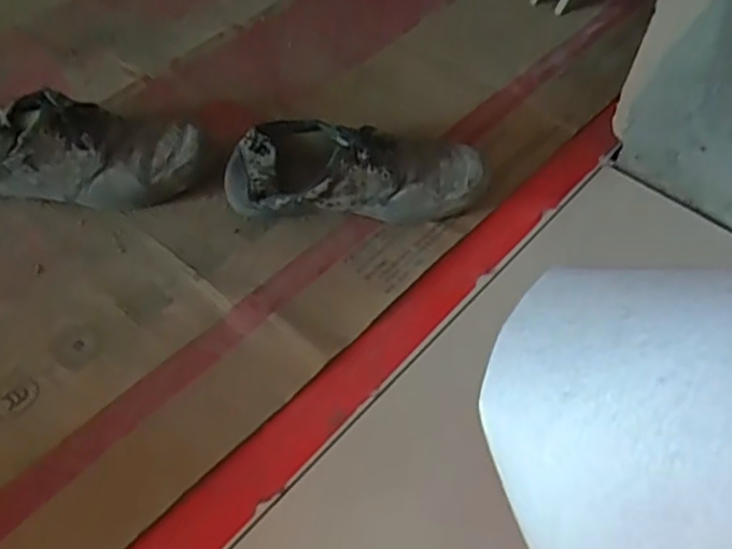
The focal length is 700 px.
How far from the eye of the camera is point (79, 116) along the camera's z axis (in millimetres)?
681

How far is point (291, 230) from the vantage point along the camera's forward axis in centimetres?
72.1

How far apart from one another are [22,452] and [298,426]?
22.3 centimetres

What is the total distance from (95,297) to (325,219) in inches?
9.25

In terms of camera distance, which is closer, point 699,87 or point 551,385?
point 551,385

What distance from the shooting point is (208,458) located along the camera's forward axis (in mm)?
557

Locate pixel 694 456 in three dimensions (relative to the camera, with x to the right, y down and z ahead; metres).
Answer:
(0.143, 0.079, 0.305)

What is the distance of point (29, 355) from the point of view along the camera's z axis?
0.614 meters

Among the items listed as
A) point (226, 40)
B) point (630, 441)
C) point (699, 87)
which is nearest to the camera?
point (630, 441)

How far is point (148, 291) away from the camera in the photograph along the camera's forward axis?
2.171ft

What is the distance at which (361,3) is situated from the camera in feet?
3.372

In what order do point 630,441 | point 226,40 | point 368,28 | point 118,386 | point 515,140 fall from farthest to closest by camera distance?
point 368,28
point 226,40
point 515,140
point 118,386
point 630,441

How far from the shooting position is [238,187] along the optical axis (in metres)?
0.706

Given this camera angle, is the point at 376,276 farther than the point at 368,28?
No

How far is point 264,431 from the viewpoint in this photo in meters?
0.580

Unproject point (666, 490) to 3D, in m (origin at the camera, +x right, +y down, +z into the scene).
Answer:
(0.136, 0.097, 0.316)

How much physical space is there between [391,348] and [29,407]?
0.314m

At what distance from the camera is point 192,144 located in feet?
2.332

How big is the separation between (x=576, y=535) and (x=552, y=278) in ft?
0.506

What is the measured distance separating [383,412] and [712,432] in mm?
313

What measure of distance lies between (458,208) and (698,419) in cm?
43.4

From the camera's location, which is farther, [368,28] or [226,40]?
[368,28]

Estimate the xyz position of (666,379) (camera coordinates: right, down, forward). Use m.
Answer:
(0.140, 0.049, 0.326)
